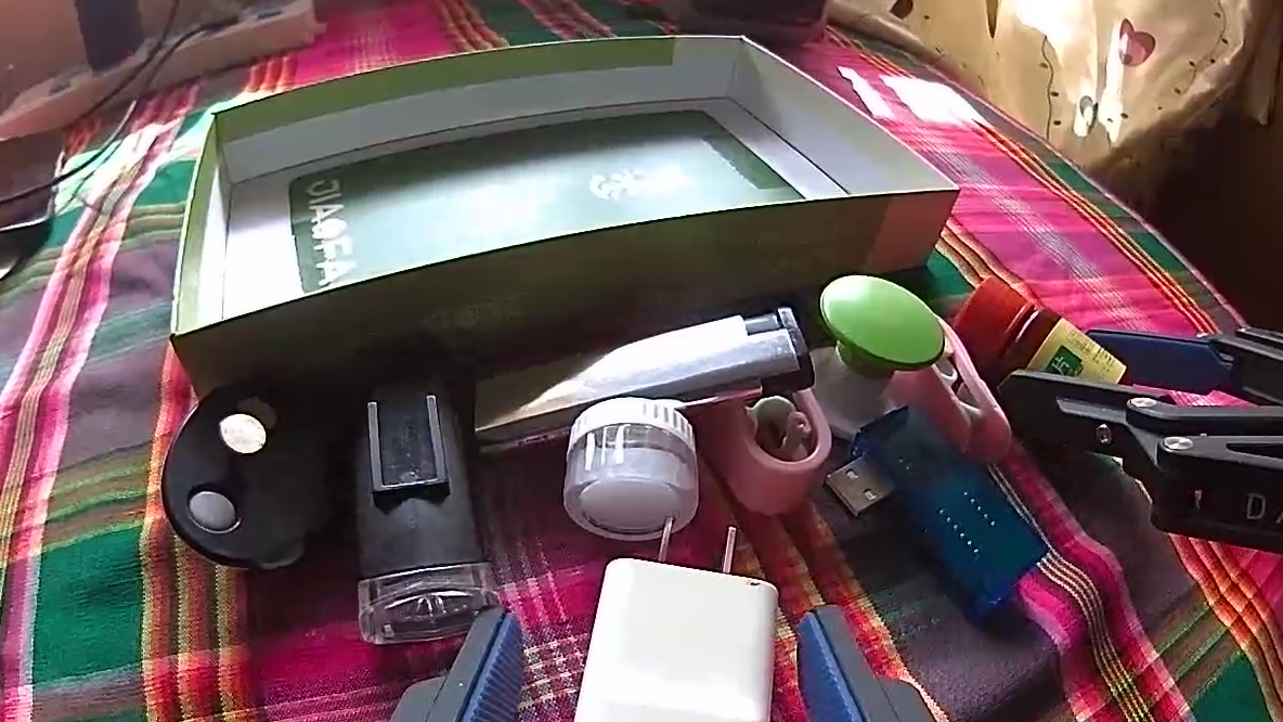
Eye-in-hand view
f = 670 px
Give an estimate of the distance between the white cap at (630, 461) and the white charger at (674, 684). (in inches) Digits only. 1.7
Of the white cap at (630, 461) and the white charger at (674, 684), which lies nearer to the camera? white charger
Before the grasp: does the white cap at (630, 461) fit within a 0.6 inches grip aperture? nope
